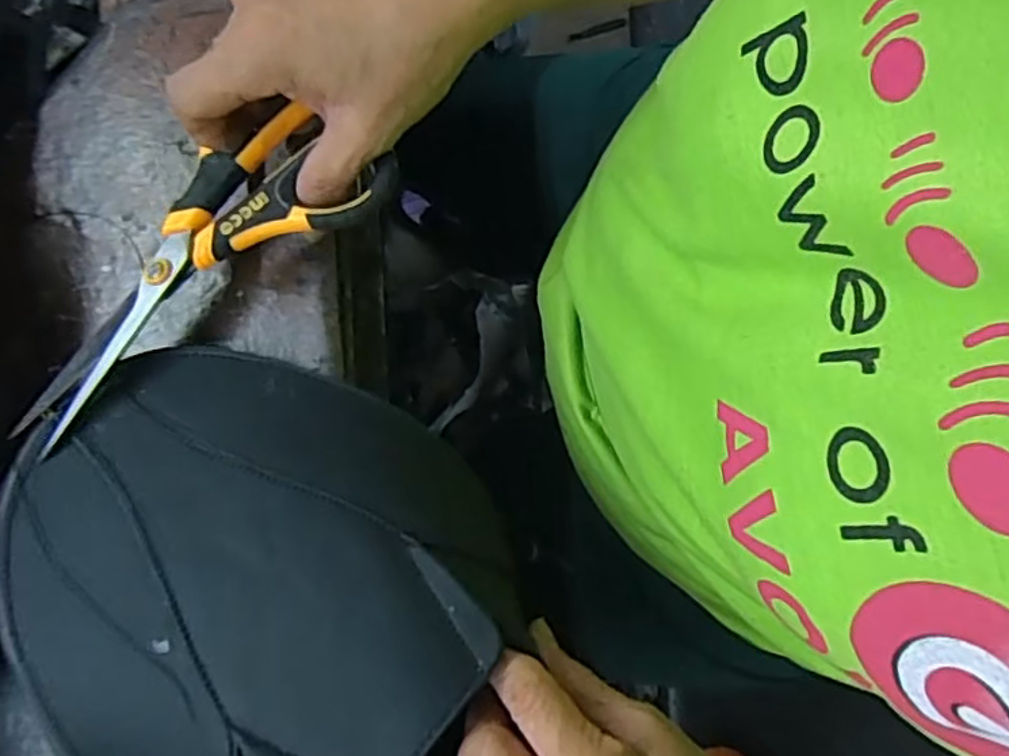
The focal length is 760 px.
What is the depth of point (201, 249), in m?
0.315
